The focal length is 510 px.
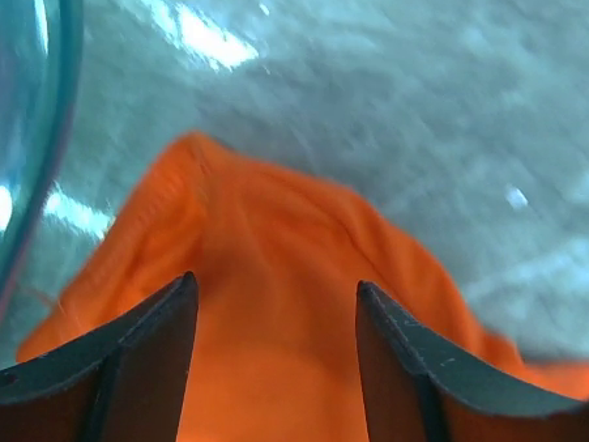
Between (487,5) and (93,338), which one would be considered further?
(487,5)

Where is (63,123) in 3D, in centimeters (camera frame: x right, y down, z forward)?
(-4.4, -1.9, 9.8)

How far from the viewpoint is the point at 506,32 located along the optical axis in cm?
17.7

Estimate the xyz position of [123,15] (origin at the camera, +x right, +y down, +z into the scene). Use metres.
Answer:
(-0.056, -0.067, 0.166)

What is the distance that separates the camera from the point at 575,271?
0.660 feet

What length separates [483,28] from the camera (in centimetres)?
17.7

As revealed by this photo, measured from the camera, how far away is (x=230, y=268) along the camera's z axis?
0.181 metres

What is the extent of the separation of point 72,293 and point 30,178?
9.7 centimetres

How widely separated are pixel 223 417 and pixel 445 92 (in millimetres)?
148

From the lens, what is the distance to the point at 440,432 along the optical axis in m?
0.064

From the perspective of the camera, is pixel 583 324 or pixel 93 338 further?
pixel 583 324

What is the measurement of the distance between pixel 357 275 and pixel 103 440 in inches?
4.69

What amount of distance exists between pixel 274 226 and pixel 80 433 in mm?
114

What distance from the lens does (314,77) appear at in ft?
0.577

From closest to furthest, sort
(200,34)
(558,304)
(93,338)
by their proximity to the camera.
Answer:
(93,338)
(200,34)
(558,304)

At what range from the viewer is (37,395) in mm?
64

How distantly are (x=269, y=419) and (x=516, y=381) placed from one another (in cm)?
13.7

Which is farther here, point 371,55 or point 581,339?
point 581,339

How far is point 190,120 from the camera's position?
0.577ft

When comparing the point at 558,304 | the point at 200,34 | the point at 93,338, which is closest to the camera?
the point at 93,338

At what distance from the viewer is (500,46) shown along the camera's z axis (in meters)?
0.179

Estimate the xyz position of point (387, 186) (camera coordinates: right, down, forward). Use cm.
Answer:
(3.4, -1.3, 18.7)
